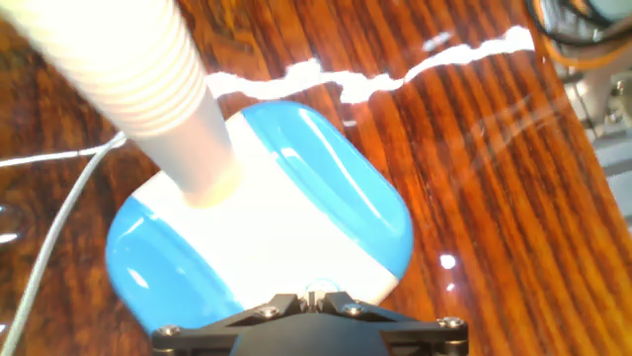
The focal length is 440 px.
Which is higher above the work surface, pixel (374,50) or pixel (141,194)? Pixel (141,194).
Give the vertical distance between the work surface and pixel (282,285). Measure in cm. 3.3 cm.
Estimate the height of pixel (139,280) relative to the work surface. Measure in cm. 3.2 cm.
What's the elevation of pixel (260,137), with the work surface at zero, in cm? 3.4 cm.
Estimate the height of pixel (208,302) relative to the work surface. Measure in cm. 3.3 cm.
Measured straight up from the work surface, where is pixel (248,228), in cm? 3.4 cm.
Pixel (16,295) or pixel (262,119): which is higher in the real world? Pixel (262,119).
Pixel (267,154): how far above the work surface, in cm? 3.4 cm.
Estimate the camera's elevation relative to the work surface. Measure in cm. 31.1 cm.
